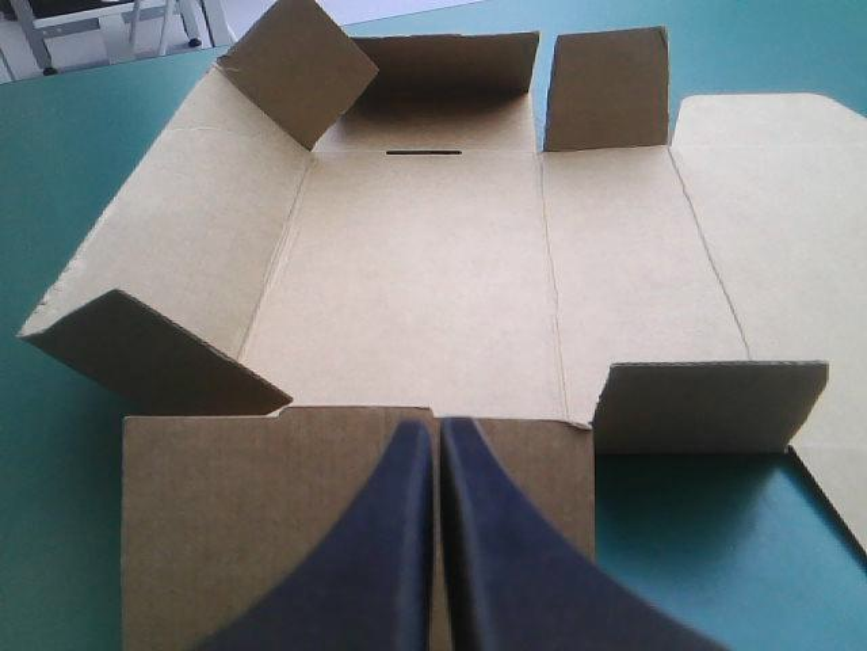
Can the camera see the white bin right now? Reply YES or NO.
NO
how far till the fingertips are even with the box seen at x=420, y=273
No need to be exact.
26 centimetres
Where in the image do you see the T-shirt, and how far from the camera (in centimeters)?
I can't spot any T-shirt.
